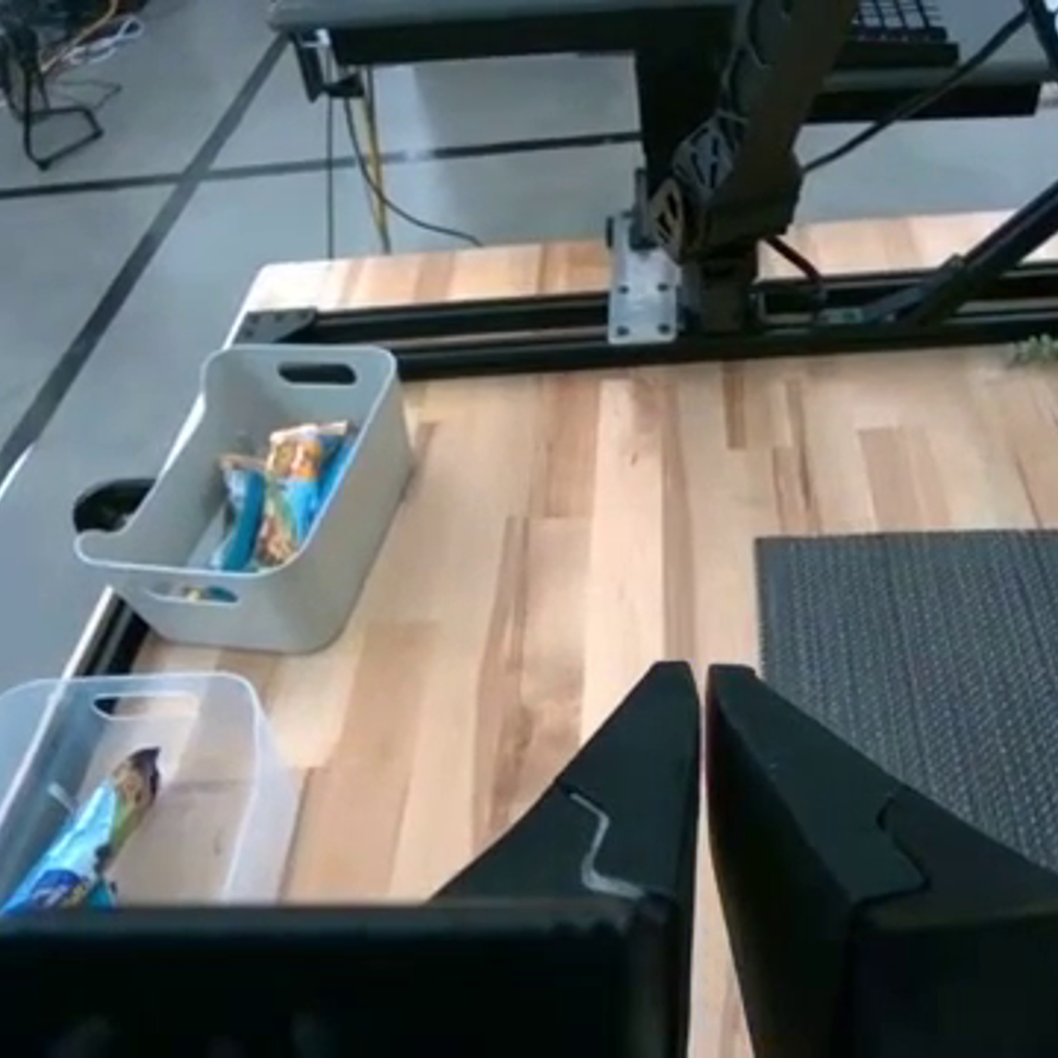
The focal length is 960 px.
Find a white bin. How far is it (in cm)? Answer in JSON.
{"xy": [280, 606], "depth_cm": 52.2}
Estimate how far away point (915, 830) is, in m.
0.067
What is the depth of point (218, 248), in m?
2.595
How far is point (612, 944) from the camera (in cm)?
3.5
